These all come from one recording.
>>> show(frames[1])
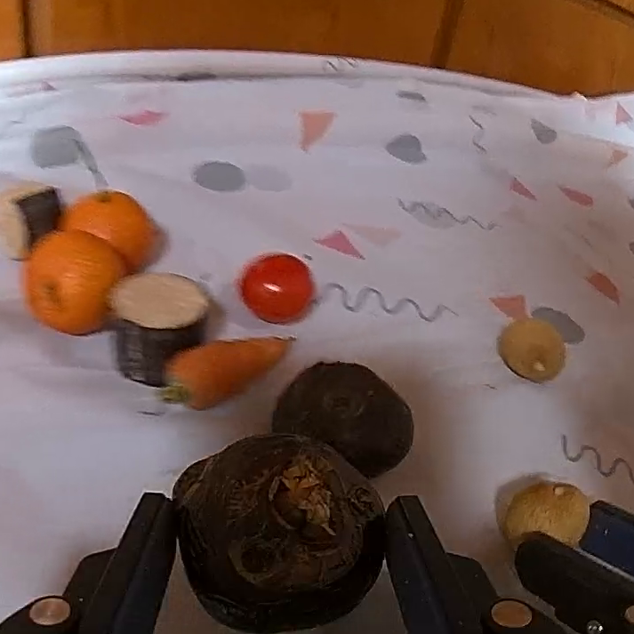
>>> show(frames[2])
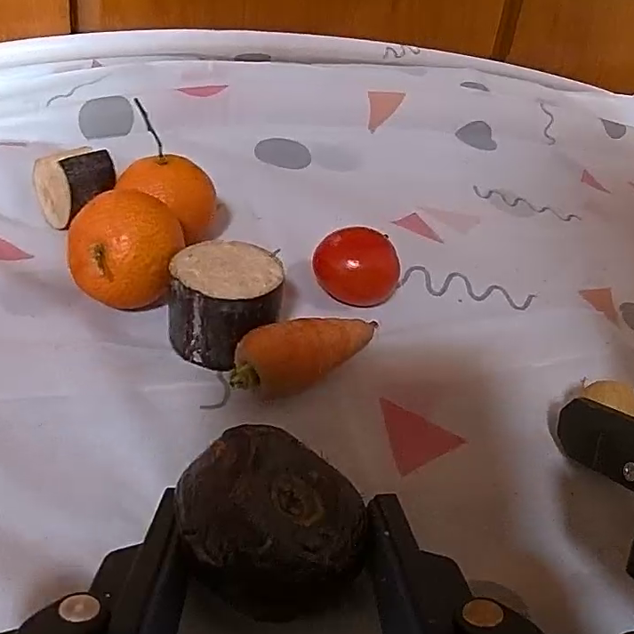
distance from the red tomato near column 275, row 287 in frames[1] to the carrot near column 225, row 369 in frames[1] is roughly 1.9 inches
